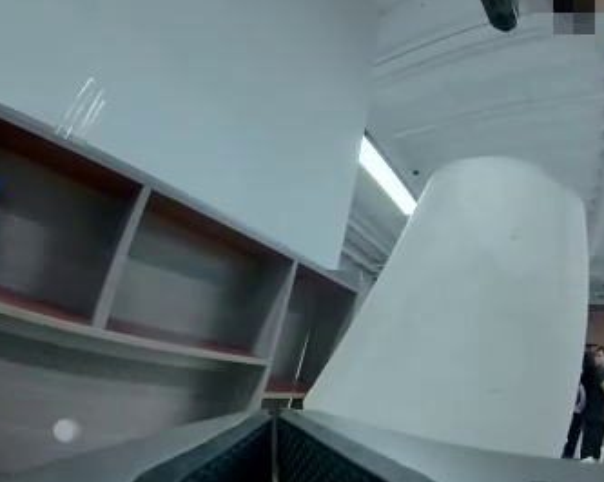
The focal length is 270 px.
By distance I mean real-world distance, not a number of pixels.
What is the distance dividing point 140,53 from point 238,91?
0.237m

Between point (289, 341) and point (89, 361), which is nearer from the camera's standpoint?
point (89, 361)

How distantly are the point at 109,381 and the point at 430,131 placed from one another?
2530 millimetres

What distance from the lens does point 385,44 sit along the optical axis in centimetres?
156.0

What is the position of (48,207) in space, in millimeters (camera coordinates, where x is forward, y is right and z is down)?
(320, -380, -65)

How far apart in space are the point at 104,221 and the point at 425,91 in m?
2.129

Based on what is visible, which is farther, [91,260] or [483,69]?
[483,69]

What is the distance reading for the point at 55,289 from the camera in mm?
319

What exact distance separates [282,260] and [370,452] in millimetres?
473

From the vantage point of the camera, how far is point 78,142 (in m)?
0.367

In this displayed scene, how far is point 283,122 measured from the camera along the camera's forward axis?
0.726 meters

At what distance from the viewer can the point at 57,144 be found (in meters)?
0.252

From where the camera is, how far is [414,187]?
292.7cm

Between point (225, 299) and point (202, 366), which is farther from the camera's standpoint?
point (225, 299)

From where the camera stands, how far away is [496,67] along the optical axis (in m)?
1.444

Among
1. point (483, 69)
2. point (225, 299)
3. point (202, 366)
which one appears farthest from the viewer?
point (483, 69)

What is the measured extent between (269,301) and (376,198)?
10.001 ft

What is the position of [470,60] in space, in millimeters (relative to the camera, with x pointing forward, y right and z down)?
(1473, 1055, -1149)

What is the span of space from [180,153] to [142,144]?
0.249 ft

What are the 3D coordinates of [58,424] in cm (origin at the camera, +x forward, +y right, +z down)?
(28.4, -39.8, 29.1)

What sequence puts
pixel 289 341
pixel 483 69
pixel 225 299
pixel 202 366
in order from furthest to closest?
pixel 483 69, pixel 289 341, pixel 225 299, pixel 202 366

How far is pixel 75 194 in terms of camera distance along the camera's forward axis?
0.352 metres

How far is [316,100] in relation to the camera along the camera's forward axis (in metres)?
0.844
